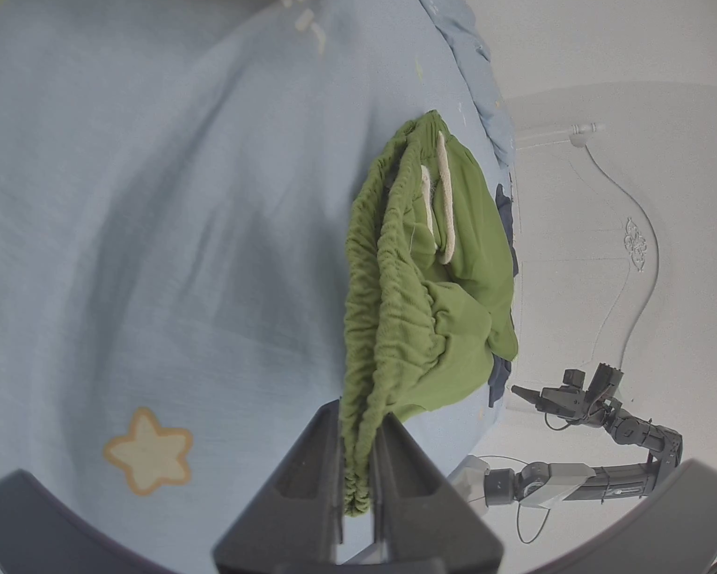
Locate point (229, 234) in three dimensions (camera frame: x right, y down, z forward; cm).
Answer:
(-5.3, -2.2, 9.2)

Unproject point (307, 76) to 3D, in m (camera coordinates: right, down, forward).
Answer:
(-0.031, -0.127, 0.115)

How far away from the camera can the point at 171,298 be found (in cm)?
7.5

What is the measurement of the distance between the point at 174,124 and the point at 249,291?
0.249 feet

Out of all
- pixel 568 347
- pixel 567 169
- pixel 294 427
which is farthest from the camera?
pixel 567 169

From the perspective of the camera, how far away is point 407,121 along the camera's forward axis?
0.209 metres

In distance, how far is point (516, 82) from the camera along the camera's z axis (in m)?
1.135

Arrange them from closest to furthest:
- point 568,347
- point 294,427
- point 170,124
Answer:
point 170,124
point 294,427
point 568,347

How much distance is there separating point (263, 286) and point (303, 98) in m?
0.109

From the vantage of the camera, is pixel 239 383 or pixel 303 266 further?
pixel 303 266

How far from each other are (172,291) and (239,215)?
1.64 inches

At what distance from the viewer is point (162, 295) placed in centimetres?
7.2

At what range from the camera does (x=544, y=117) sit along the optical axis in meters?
1.066

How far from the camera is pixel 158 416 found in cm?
6.8

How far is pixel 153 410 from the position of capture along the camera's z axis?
0.066 meters

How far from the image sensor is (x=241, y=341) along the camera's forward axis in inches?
3.81

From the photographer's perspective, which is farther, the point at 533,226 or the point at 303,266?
the point at 533,226

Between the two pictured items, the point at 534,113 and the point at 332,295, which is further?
the point at 534,113

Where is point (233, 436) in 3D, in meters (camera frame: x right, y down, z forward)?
(-0.055, 0.067, 0.090)

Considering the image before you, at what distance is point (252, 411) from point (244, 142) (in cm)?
12.3

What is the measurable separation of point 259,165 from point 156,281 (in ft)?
0.221

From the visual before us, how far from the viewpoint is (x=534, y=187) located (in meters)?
0.972

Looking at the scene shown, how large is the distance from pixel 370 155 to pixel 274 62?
0.090 meters
